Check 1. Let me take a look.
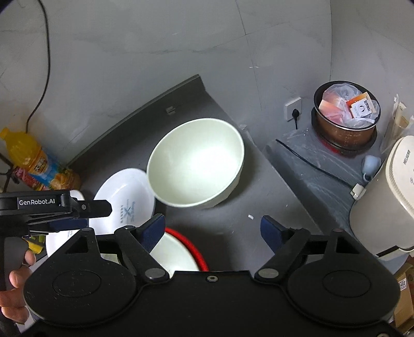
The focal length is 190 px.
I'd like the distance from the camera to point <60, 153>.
39.9 centimeters.
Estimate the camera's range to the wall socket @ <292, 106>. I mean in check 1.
65.6 centimeters.
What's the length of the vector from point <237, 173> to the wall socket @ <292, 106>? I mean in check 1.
56.3 centimeters.
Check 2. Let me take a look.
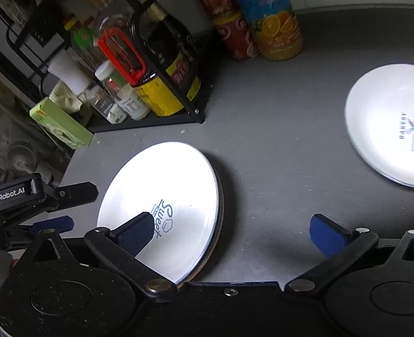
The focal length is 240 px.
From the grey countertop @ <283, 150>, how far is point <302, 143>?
2.5 centimeters.
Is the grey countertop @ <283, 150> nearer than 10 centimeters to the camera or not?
No.
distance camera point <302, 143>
27.1 centimeters.
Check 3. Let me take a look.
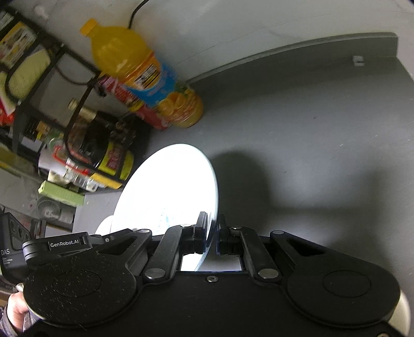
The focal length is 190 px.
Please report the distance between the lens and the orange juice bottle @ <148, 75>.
25.6 centimeters.
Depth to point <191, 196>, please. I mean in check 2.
29.2 centimeters.
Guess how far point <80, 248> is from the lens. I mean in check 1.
6.8 centimeters.
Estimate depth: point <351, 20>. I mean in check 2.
29.1 centimeters.
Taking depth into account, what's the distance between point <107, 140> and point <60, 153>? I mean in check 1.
15.1 centimeters.
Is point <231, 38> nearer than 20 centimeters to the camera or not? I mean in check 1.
No.
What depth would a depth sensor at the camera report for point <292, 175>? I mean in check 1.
52.3 centimeters.
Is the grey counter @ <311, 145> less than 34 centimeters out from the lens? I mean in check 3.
Yes.
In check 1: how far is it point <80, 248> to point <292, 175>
54.2 centimeters.
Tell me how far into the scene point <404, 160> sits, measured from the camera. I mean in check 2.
18.8 centimeters.
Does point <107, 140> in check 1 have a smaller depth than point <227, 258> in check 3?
No.
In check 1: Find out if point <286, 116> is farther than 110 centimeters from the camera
No.
